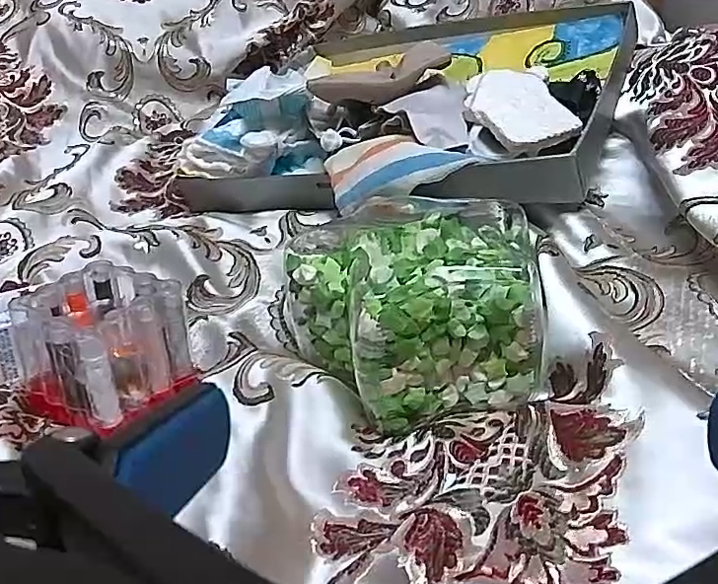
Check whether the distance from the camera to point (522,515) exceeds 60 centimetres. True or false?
False
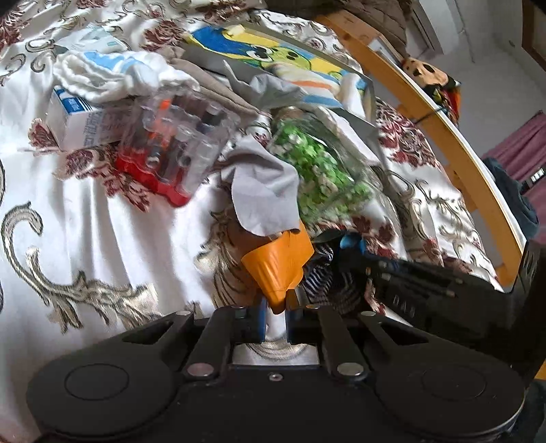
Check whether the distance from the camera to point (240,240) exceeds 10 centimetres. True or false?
True
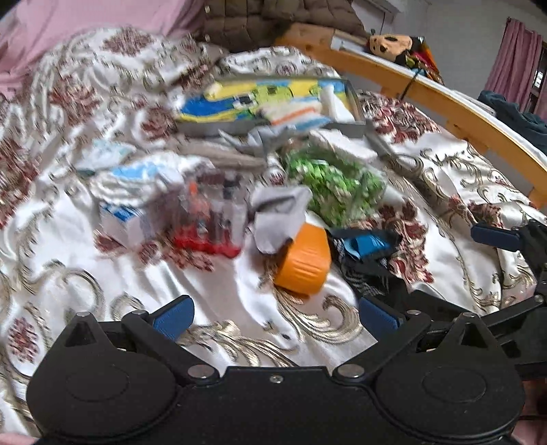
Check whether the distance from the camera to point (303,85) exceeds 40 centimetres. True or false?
True
